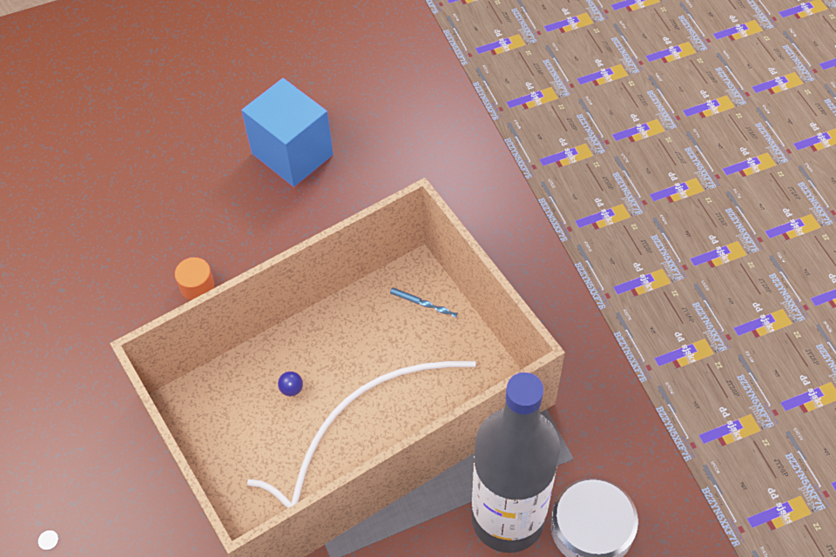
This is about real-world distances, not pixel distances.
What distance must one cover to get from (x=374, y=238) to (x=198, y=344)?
0.742 ft

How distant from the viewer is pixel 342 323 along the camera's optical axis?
4.288 ft

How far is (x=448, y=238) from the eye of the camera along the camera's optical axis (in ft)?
4.17

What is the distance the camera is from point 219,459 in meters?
1.22

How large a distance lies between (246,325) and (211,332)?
0.150 ft

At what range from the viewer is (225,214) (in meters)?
1.39

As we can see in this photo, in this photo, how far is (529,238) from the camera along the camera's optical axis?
1.37 meters

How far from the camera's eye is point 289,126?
4.437ft

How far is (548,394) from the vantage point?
3.992ft

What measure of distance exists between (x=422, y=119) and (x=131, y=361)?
497 mm

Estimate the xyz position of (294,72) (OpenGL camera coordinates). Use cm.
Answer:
(-16.2, 27.1, -150.9)

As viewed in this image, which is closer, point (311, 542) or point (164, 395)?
point (311, 542)

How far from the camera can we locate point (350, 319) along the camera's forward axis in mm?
1309

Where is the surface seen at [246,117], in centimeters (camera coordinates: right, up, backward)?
(-20.6, 19.2, -137.4)

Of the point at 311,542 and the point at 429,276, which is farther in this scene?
the point at 429,276

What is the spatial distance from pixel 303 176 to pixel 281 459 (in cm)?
37.2

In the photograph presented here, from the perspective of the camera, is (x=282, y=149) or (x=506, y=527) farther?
(x=282, y=149)

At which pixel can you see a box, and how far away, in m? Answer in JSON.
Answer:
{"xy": [288, 131], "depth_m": 1.348}
